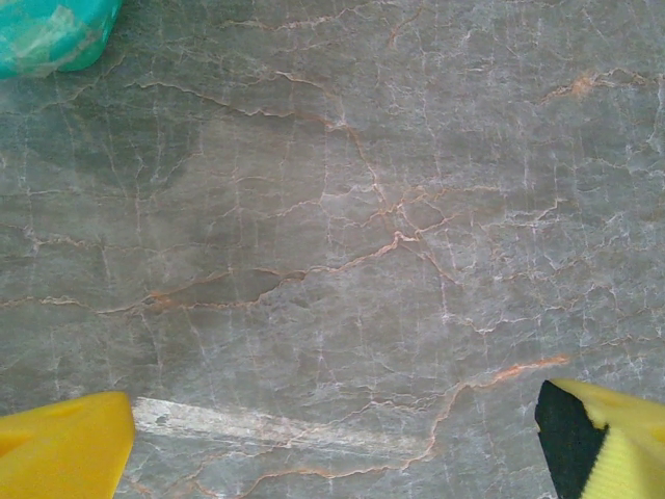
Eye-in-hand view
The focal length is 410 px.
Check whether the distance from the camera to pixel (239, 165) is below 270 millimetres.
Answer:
Yes.
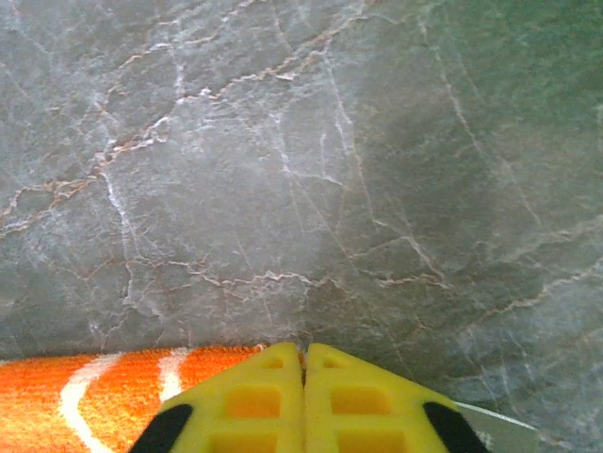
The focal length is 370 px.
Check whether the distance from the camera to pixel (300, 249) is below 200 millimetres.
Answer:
Yes.
